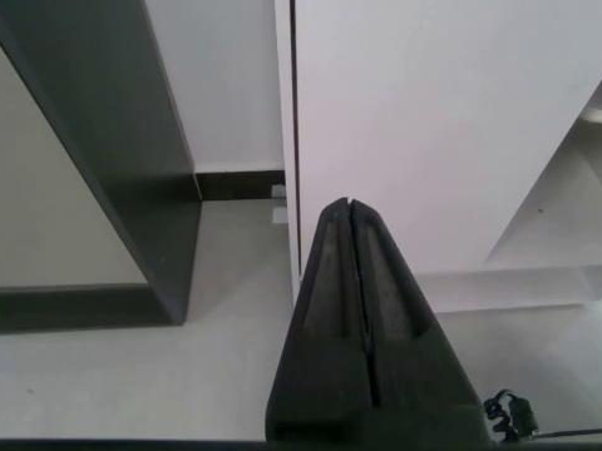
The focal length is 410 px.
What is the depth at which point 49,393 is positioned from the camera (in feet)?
1.920

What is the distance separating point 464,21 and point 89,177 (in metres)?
0.337

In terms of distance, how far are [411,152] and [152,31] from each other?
0.386 meters

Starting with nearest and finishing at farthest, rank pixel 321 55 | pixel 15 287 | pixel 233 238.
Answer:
pixel 321 55 → pixel 15 287 → pixel 233 238

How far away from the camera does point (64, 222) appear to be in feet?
1.408

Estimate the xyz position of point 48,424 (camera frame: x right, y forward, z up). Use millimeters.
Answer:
(-342, 562, -269)

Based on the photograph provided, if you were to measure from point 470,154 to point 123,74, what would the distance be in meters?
0.369

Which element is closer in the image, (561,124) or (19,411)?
(561,124)

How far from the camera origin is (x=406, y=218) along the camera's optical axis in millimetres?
445

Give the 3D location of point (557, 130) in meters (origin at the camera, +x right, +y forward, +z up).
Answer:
(0.227, 0.354, 0.084)

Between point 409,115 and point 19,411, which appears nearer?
point 409,115

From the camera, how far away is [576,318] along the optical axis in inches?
25.14

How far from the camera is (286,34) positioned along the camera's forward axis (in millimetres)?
283

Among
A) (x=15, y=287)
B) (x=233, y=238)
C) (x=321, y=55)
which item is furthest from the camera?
(x=233, y=238)

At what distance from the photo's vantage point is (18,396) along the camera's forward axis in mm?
584

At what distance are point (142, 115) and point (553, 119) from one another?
1.435 feet

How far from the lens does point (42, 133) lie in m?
0.341

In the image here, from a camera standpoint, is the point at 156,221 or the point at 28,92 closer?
the point at 28,92

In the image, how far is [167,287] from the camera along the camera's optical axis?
22.43 inches

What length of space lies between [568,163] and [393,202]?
1.297ft

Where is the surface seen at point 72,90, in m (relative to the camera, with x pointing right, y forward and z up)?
(-0.190, 0.348, 0.112)

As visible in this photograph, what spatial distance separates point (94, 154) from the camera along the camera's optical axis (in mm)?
383

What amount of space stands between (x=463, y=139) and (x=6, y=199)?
42.9cm
